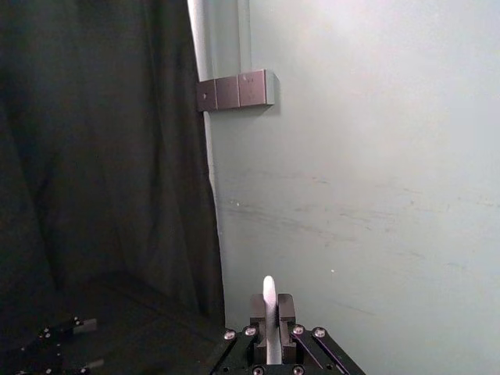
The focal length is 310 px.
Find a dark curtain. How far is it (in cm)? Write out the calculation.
Pixel: (102, 155)
Opposite edges: (24, 173), (203, 150)
Apparent span = sqrt((203 - 24)**2 + (173 - 150)**2) = 180 px
Real span ~ 48.1 cm
Depth = focal length * real span / apparent span = 310 * 48.1 / 180 = 82.8 cm
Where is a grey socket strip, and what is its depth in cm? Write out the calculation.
Pixel: (235, 89)
Opposite edges: (235, 76), (237, 107)
Apparent span = sqrt((237 - 235)**2 + (107 - 76)**2) = 31 px
Real span ~ 8.3 cm
Depth = focal length * real span / apparent span = 310 * 8.3 / 31 = 83.0 cm
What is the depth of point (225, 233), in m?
1.05
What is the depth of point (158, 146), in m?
0.95
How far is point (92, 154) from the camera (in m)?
0.85
